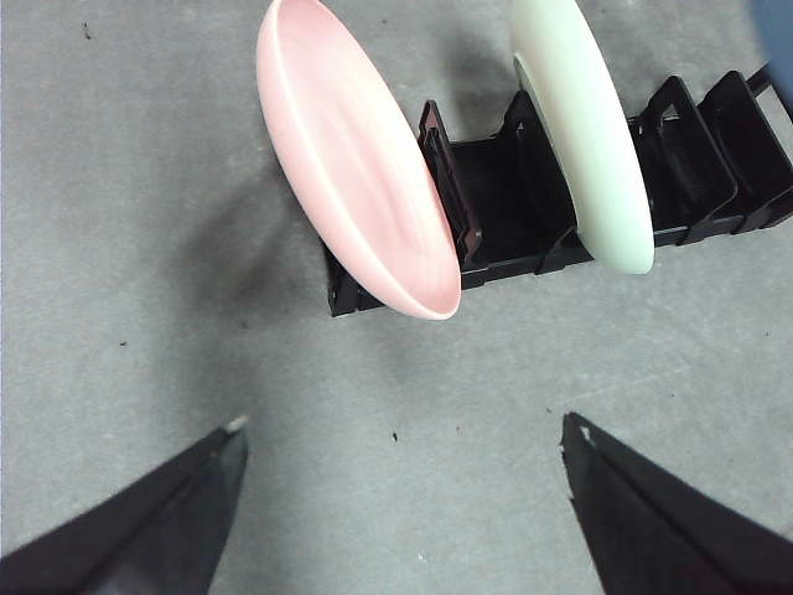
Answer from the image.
How far is the pink plate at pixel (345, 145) beyond where the jaws currently end, along the gripper axis, in mm? Number only.
222

up or down, gripper frame, gripper line to the pink plate, how far
(in mm) Number only. Count down as positive.
-40

How far apart sideways are the gripper tips and the pink plate, and in what direction, in mm? Number only. Count right as positive.
-35

